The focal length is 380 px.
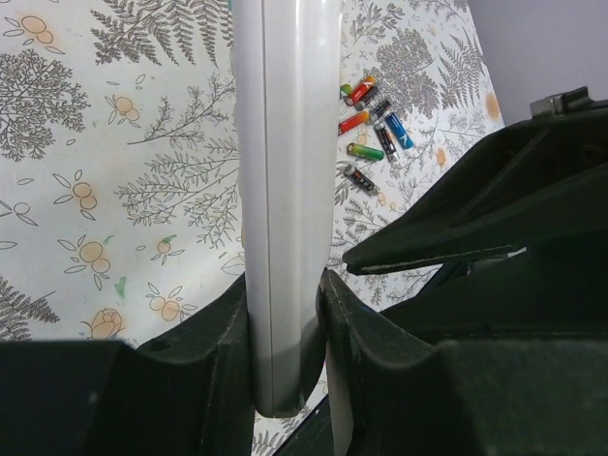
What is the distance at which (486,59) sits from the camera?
60.0cm

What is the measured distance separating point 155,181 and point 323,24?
199 mm

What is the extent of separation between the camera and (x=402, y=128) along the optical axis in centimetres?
40.3

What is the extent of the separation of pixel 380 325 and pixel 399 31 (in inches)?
16.92

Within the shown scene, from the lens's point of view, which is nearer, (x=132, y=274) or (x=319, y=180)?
(x=319, y=180)

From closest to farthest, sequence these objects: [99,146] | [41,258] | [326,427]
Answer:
[41,258] < [99,146] < [326,427]

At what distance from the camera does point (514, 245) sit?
0.349ft

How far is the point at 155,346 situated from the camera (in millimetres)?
73

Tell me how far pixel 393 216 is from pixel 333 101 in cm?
32.4

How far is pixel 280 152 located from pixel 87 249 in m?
0.188

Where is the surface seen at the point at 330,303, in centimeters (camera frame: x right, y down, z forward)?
(0.7, 2.1, 10.5)

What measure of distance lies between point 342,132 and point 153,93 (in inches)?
6.64

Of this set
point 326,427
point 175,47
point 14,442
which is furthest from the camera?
point 326,427

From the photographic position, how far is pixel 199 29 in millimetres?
275

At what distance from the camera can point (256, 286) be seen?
9.1 cm

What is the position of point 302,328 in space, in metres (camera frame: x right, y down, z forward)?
(0.000, 0.026, 0.097)

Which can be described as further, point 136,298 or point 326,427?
point 326,427

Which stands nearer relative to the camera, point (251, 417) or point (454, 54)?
point (251, 417)

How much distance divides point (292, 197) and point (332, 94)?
0.081 feet

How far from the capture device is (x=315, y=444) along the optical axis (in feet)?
1.024

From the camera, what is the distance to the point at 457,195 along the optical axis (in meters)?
0.142

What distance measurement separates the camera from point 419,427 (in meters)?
0.042

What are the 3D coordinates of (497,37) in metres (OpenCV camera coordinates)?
(0.294, -0.290, 0.579)
